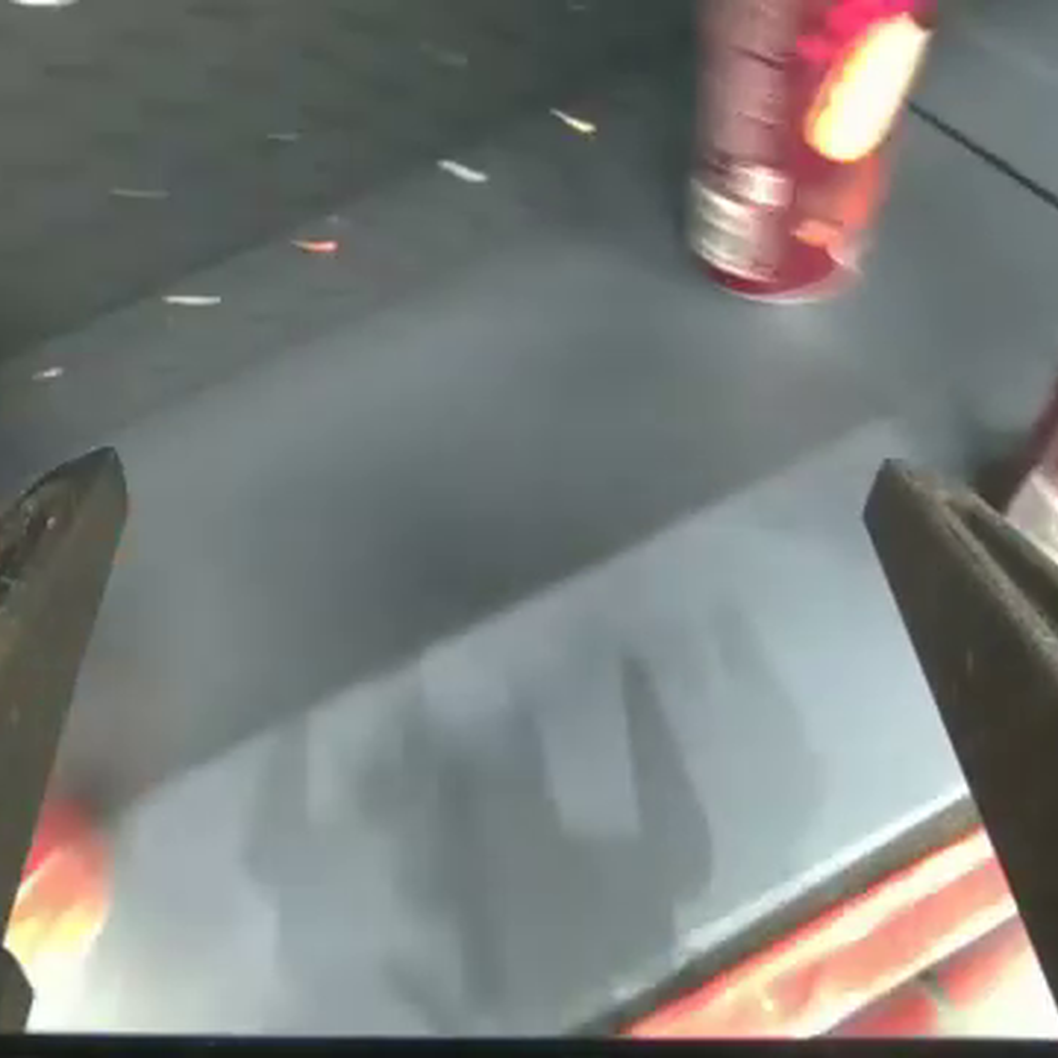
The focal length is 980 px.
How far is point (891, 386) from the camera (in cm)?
36.5
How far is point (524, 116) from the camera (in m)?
0.394
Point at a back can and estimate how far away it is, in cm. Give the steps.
Pixel: (789, 148)
Endpoints: (697, 139), (885, 152)
Size in pixels = √((885 − 697)² + (152 − 139)²) = 188 px
Real size ≈ 6.5 cm
Depth = focal length × real size / size in pixels = 980 × 6.5 / 188 = 33.9 cm
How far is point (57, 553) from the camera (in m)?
0.102
